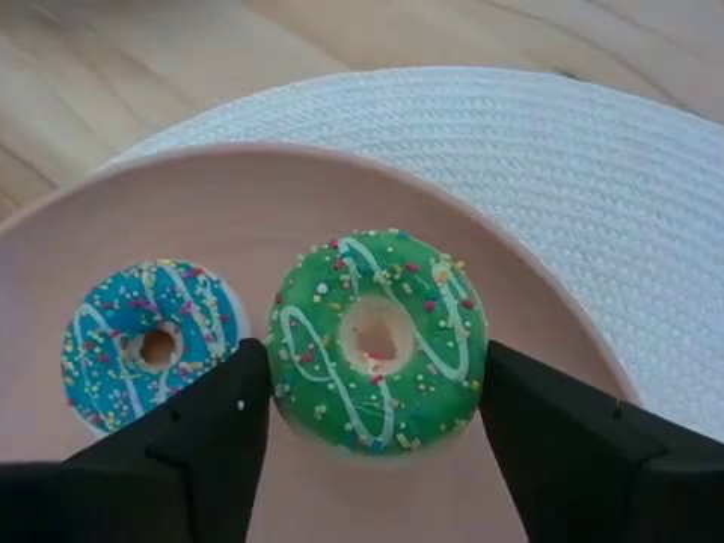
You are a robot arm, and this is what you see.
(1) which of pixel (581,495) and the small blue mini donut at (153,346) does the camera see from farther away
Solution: The small blue mini donut at (153,346).
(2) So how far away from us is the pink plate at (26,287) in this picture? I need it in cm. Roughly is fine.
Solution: 12 cm.
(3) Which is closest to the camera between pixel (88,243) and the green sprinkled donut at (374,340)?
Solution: The green sprinkled donut at (374,340).
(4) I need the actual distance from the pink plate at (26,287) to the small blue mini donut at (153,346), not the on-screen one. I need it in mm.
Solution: 42 mm.
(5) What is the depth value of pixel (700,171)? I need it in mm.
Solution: 165 mm.
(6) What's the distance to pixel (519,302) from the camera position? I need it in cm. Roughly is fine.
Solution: 13 cm.
